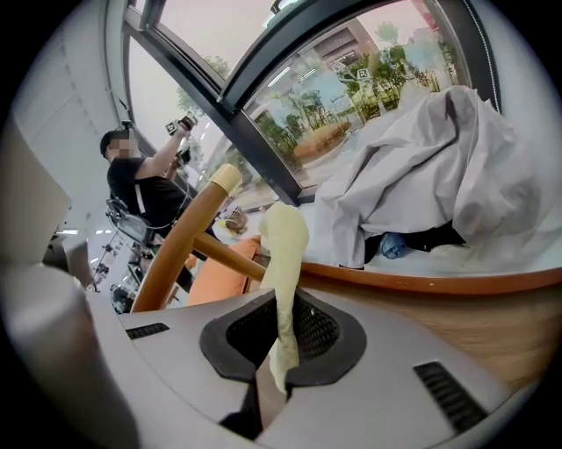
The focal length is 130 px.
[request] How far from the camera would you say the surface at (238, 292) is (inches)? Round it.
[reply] 16 inches
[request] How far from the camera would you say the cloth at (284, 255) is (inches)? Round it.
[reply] 4 inches
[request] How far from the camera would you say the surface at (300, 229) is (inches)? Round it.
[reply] 4 inches
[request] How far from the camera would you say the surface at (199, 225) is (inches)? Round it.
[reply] 4 inches
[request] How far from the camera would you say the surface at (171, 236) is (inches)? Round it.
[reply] 4 inches
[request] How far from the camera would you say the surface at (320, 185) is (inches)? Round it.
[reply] 26 inches
